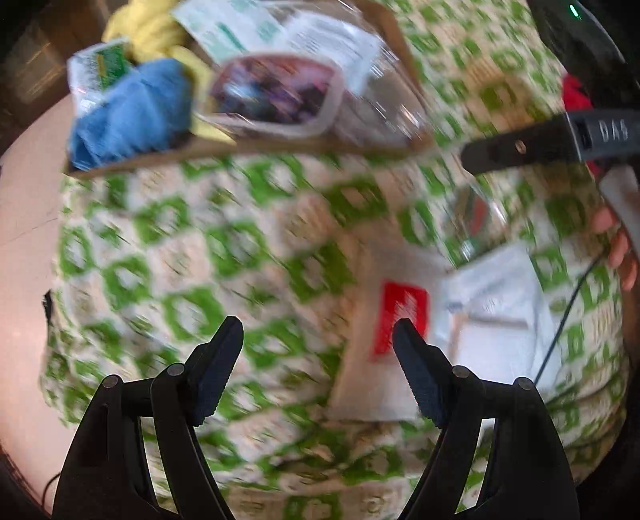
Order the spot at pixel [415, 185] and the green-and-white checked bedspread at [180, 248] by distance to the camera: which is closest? The green-and-white checked bedspread at [180, 248]
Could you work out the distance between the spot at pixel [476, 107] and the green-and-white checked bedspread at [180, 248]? ~332 mm
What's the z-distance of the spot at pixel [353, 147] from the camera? ~191 mm
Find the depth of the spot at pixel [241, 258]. ~169 mm
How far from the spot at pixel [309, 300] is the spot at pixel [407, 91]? ~198 mm
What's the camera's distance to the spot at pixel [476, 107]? ~197 mm
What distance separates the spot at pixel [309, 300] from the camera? ~179 mm
